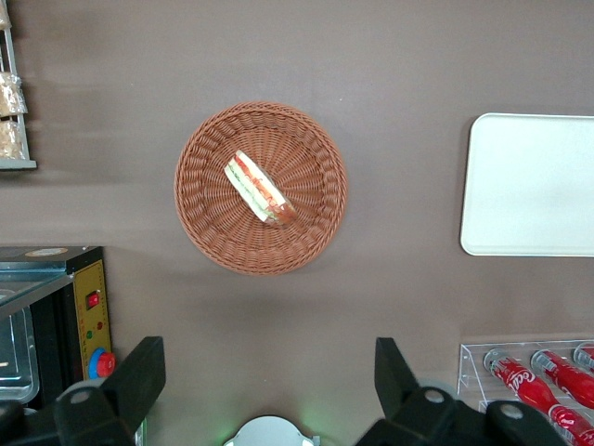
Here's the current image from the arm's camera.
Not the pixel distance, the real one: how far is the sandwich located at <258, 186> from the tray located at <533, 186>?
52.1 cm
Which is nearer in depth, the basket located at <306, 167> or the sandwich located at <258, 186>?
the sandwich
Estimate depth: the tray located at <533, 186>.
68.0 cm
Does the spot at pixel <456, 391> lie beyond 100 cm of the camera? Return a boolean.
false
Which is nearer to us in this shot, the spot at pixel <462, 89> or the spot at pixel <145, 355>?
the spot at pixel <145, 355>
